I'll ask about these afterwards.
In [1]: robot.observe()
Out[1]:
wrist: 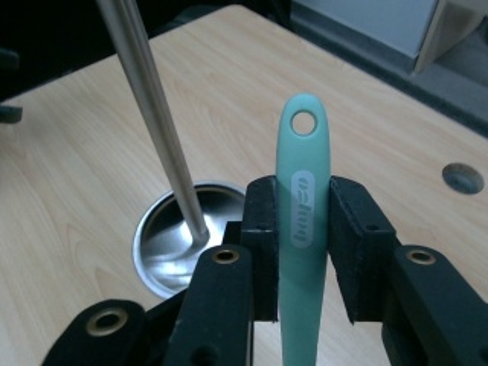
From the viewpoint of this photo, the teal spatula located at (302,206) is 9.9 centimetres away.
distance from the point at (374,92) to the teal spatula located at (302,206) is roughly 45.9 centimetres
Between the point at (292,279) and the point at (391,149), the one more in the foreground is the point at (292,279).
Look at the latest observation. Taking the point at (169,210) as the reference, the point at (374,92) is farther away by 10.9 centimetres.
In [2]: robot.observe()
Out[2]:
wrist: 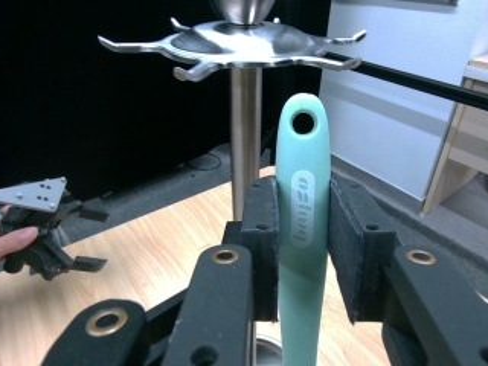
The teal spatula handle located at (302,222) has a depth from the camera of 10.1 centimetres.
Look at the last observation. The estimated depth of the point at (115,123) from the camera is 153.4 centimetres.
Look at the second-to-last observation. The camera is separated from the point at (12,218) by 40.0 centimetres.
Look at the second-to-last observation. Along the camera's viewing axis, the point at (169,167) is 26.0 centimetres out.
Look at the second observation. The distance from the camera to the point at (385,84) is 149.4 centimetres.
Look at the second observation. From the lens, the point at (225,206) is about 69.2 centimetres away.
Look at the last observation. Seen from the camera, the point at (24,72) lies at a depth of 125.5 centimetres.
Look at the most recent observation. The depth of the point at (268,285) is 7.9 centimetres.
